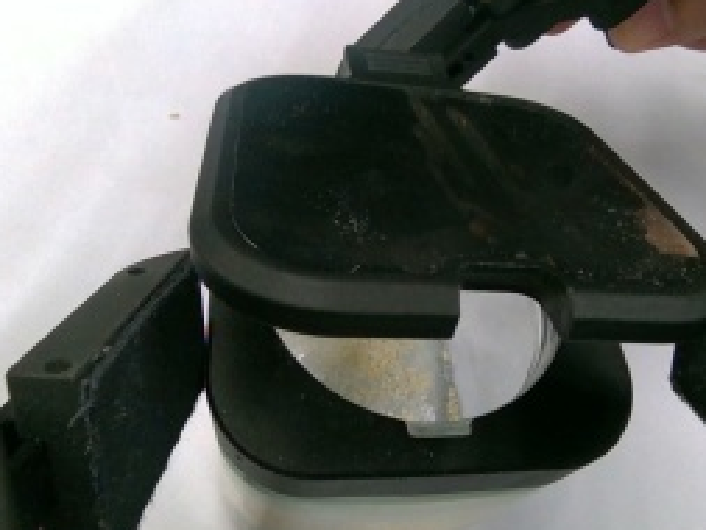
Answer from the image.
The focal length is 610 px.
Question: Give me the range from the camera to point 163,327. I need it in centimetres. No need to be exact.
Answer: roughly 8 centimetres

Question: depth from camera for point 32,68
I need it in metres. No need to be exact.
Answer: roughly 0.23 metres

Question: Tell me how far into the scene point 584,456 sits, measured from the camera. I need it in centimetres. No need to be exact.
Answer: roughly 10 centimetres

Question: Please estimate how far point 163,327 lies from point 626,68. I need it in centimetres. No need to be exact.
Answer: roughly 28 centimetres

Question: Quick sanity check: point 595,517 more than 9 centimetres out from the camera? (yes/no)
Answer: yes

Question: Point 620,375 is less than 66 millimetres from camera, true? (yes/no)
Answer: no

